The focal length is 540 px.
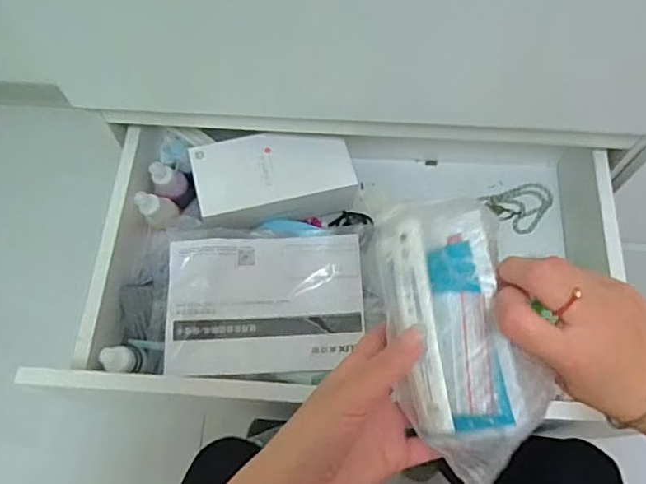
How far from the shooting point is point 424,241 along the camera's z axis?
35.3 cm

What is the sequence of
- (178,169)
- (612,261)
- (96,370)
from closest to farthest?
1. (96,370)
2. (612,261)
3. (178,169)

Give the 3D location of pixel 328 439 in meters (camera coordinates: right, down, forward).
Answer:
(0.003, 0.111, 0.307)

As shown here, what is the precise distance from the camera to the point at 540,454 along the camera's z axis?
1.643ft

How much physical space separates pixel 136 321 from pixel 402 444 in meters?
0.38

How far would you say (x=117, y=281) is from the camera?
596 mm

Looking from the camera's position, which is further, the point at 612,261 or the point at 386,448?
the point at 612,261

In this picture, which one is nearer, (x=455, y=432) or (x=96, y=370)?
(x=455, y=432)

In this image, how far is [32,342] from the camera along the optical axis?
1.42 meters

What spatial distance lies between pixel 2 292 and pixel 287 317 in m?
1.12

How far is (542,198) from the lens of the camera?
700mm

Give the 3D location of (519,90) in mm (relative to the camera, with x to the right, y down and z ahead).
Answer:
(356, -274, 989)

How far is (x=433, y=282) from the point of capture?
34.4 centimetres

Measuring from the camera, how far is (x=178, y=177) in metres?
0.67

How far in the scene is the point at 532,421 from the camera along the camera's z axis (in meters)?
0.31

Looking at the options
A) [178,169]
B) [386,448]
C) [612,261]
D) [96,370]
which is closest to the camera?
[386,448]

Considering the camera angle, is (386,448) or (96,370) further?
(96,370)

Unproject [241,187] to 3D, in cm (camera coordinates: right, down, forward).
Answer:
(-9.3, -6.2, 61.8)

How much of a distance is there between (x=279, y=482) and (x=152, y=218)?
0.41 m

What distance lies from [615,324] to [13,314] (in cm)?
145.5

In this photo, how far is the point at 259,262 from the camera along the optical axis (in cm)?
59.8

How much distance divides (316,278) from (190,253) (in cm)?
13.9
